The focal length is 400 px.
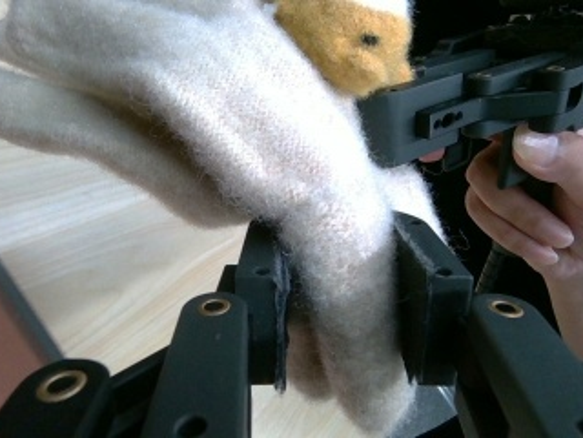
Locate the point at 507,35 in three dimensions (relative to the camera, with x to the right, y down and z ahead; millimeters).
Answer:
(93, -79, 166)

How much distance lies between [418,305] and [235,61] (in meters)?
0.061

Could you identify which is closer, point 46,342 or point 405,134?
point 405,134

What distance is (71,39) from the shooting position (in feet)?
0.264

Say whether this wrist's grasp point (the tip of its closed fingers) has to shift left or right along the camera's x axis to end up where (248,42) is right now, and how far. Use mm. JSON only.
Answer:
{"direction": "left", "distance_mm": 23}

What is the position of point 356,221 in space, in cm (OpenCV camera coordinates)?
(1.4, 0.1, 8.3)

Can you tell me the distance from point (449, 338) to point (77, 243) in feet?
0.844

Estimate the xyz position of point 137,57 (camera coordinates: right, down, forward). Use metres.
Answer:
(-0.030, -0.032, 0.078)

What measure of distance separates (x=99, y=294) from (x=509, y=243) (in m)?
0.246

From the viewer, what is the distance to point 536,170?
154 mm

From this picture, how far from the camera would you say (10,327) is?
0.218 metres

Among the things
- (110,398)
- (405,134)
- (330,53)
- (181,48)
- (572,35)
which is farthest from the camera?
(572,35)

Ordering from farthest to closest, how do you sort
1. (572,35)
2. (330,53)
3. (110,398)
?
(572,35)
(330,53)
(110,398)

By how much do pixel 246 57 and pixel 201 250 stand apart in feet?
0.858

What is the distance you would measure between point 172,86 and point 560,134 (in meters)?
0.147

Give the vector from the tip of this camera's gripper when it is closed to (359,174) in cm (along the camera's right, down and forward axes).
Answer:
(0.2, -1.6, -2.6)

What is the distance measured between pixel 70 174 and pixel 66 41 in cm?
23.2

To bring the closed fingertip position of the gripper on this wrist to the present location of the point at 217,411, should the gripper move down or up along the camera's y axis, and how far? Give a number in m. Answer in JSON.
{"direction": "down", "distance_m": 0.017}

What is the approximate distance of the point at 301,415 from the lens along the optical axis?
1.025ft

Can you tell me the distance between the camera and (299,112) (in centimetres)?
8.1

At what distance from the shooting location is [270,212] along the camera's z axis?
86 mm

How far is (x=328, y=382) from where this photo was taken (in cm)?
9.1

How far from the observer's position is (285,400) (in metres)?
0.310

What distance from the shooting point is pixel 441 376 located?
7.7cm

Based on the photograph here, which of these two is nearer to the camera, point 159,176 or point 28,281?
point 159,176

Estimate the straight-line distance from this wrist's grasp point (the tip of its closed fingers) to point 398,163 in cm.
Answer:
3.7

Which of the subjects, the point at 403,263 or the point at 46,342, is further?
the point at 46,342
